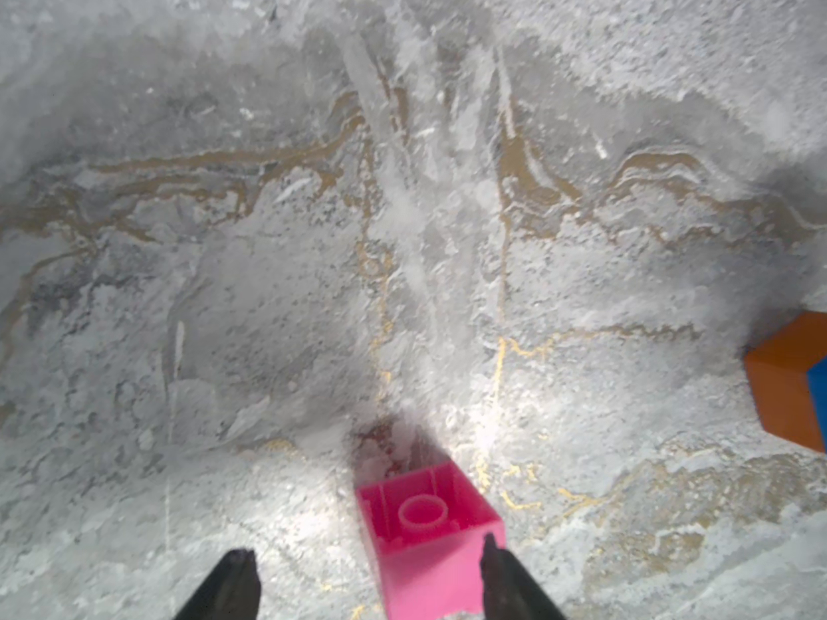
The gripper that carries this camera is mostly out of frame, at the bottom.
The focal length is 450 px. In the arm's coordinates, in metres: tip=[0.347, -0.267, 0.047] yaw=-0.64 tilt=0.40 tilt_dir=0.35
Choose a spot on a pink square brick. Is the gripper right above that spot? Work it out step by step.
Pink square brick: at (427, 516)
Where the gripper would land: (346, 499)
Gap right in the picture ~ 0.019 m
Gap up in the picture ~ 0.002 m
Picture right, in the arm's axes = (cos(yaw), sin(yaw)) = (cos(-0.64), sin(-0.64)) = (0.802, -0.597)
Picture up, in the arm's axes = (-sin(yaw), cos(yaw)) = (0.597, 0.802)
Move = gap right * picture right + gap up * picture up = 0.019 * (0.802, -0.597) + 0.002 * (0.597, 0.802) = (0.016, -0.010) m
Target = tip + move = (0.347, -0.267) + (0.016, -0.010) = (0.363, -0.277) m
Length of the move = sqrt(0.016**2 + (-0.010)**2) = 0.019 m
Lined up (within 0.02 m)? 0.019 < 0.02, so yes
